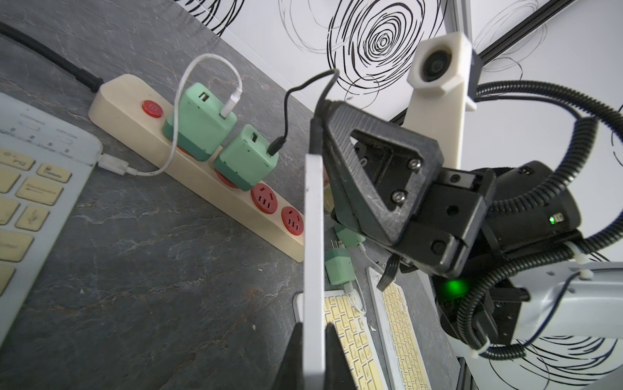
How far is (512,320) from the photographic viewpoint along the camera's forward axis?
19.8cm

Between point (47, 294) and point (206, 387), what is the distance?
107 mm

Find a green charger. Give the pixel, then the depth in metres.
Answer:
(246, 160), 0.203 metres

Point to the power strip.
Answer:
[120,100]

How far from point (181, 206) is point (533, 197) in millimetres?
274

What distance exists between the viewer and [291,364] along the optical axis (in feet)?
0.224

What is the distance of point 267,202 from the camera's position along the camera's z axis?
0.258 m

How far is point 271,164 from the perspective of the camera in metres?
0.207

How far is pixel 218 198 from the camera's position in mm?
230

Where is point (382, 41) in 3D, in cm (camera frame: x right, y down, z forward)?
(18.6, -37.4, 60.1)

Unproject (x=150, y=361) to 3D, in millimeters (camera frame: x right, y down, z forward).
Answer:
(-101, 97, 142)

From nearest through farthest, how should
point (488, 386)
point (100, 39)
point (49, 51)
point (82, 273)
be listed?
point (82, 273), point (49, 51), point (100, 39), point (488, 386)

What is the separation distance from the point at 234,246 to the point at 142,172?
0.324 ft

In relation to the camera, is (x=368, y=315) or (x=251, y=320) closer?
(x=251, y=320)

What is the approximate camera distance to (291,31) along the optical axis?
0.510 metres

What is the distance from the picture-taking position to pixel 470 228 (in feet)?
0.411

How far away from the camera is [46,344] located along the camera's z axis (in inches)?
4.56

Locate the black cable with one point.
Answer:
(287, 100)

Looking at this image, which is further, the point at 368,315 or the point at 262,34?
the point at 262,34

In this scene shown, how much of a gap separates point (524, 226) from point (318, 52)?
0.550 meters
